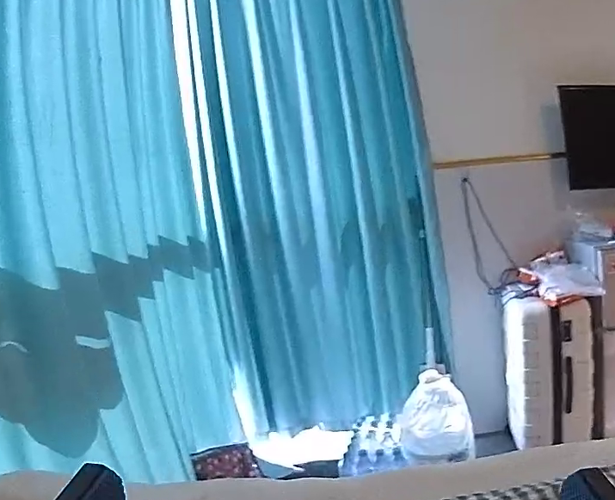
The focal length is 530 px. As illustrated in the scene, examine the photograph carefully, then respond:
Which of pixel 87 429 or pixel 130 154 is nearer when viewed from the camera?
pixel 87 429

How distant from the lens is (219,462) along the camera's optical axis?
178.9 centimetres

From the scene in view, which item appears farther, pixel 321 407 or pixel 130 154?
pixel 321 407

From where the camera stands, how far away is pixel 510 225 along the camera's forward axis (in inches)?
81.52

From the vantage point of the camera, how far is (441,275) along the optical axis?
2140 mm

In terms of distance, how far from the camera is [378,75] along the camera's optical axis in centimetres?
216.0

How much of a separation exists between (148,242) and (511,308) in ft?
4.28

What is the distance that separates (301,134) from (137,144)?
786 mm

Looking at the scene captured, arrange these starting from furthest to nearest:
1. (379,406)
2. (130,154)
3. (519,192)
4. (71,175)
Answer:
(379,406) > (519,192) > (130,154) > (71,175)

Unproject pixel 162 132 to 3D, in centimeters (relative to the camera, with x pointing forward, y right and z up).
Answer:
(193.2, -54.6, 45.1)

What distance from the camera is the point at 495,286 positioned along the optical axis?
2.10 metres

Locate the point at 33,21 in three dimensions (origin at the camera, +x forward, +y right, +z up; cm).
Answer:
(109.4, -67.3, 58.1)

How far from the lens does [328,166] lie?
223.7 cm

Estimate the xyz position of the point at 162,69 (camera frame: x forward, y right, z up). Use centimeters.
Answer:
(196.8, -57.2, 72.4)

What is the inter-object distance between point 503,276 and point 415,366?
546 millimetres

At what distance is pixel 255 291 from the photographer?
7.549ft

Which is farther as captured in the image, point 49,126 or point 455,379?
point 455,379

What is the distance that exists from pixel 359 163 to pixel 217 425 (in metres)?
1.23

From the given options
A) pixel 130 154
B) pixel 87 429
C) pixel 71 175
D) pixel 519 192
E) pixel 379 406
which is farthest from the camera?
pixel 379 406

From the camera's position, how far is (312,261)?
228.1 cm

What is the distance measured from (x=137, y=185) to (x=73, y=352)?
690mm

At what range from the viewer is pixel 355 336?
2277 millimetres

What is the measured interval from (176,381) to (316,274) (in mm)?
793
